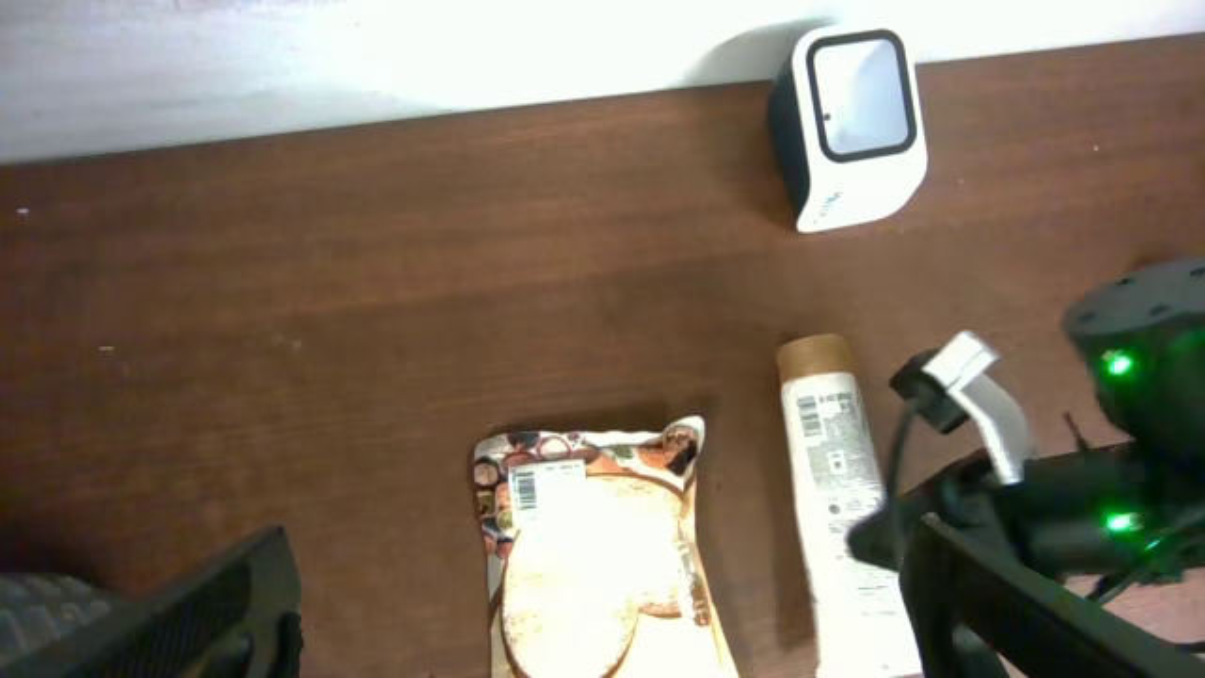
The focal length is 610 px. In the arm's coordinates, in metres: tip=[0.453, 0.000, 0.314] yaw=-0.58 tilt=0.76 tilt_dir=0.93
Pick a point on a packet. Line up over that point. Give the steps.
Packet: pixel (595, 581)
Where the gripper would land: (575, 536)
Gap right in the picture ~ 0.013 m
Gap up in the picture ~ -0.026 m
Picture right, in the arm's axes = (cos(yaw), sin(yaw)) = (cos(-0.58), sin(-0.58)) = (0.836, -0.548)
Picture up, in the arm's axes = (-sin(yaw), cos(yaw)) = (0.548, 0.836)
Move = gap right * picture right + gap up * picture up = 0.013 * (0.836, -0.548) + (-0.026) * (0.548, 0.836) = (-0.003, -0.029) m
Target = tip + move = (0.453, 0.000) + (-0.003, -0.029) = (0.450, -0.029) m
Length of the move = sqrt((-0.003)**2 + (-0.029)**2) = 0.029 m
Lined up already (within 0.02 m)? 0.029 >= 0.02, so no
